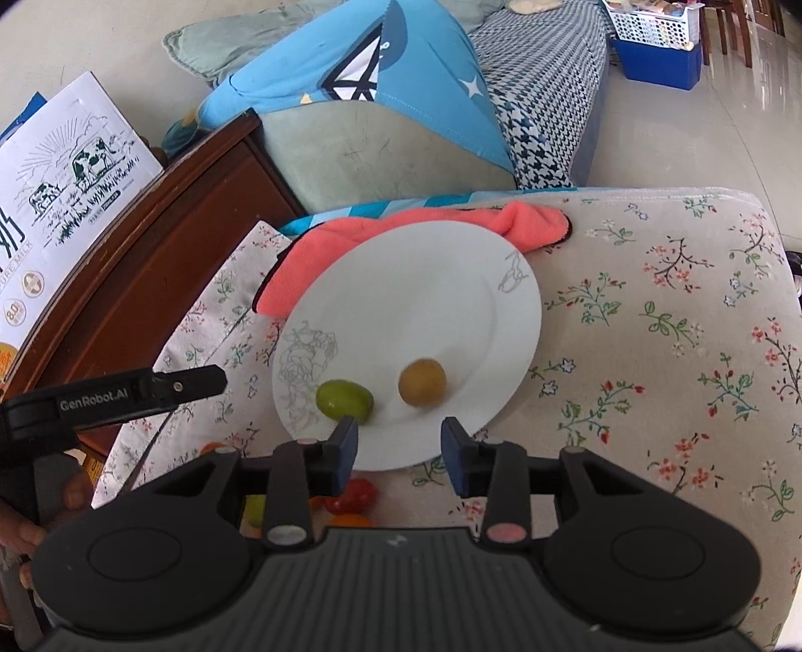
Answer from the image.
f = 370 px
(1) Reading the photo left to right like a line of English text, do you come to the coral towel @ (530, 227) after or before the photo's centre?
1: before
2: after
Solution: 2
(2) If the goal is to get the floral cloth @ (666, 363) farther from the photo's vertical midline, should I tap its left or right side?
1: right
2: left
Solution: 2
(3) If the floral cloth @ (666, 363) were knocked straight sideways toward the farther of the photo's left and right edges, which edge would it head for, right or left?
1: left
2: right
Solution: 1
